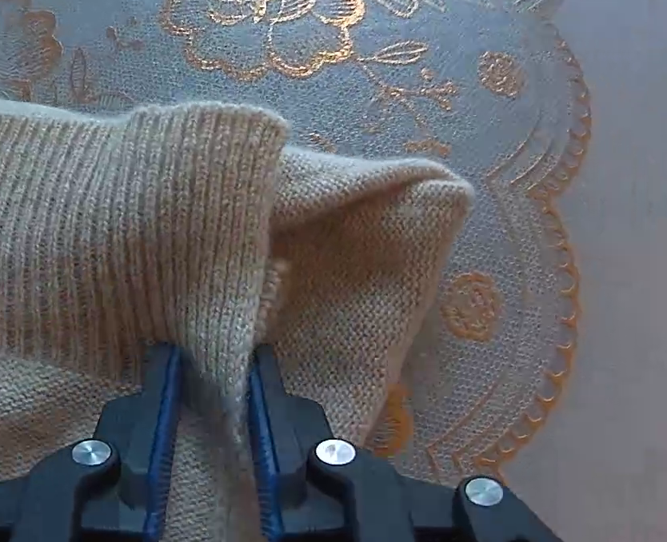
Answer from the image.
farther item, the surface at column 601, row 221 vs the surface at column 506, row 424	surface at column 601, row 221
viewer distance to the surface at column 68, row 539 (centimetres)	6.2
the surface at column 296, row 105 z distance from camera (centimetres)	20.7
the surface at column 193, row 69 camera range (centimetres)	20.6
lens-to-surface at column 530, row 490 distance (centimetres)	18.0
